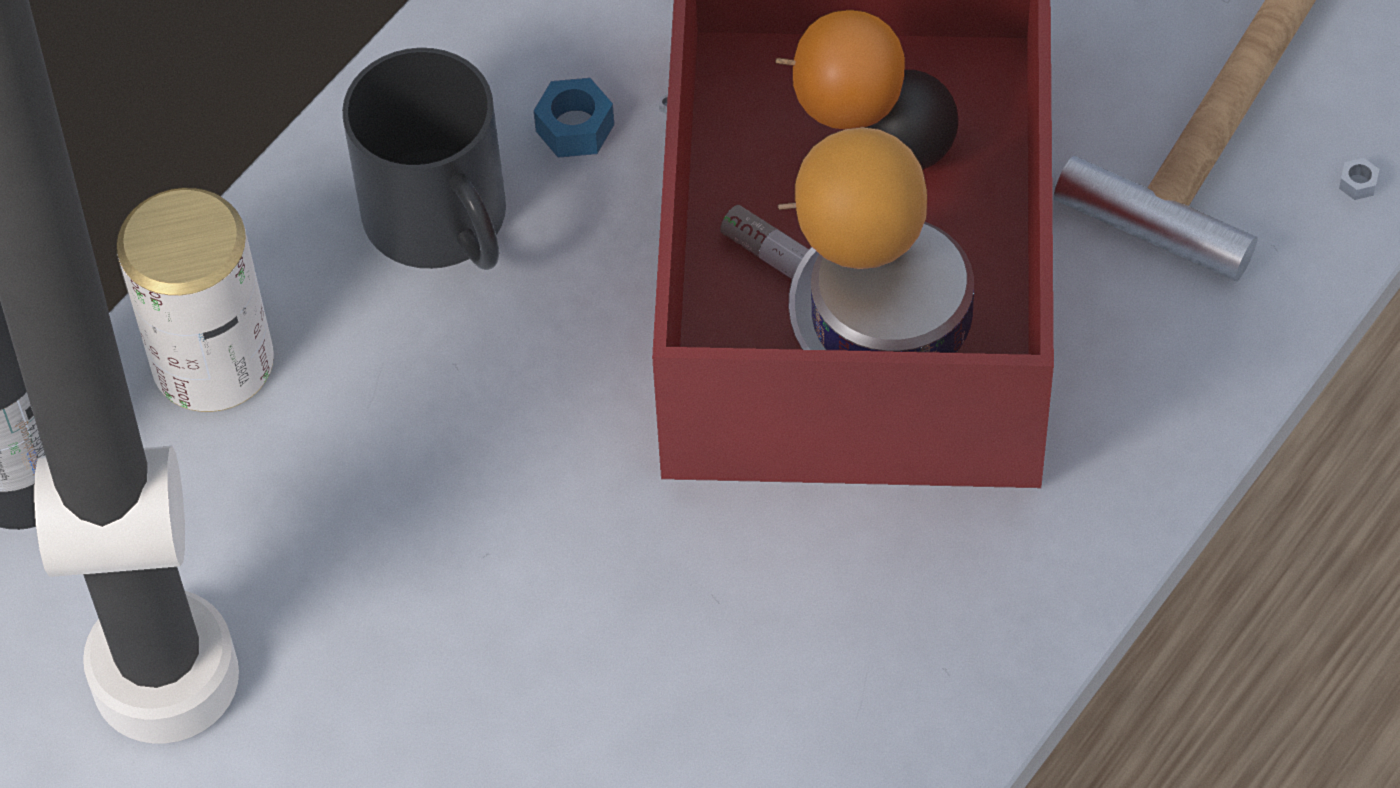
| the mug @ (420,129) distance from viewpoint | 7 feet |
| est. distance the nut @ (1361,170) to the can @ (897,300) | 1 foot |
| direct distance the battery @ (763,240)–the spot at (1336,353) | 1 foot |
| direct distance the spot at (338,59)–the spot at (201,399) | 3 feet |
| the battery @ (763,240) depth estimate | 7 feet |
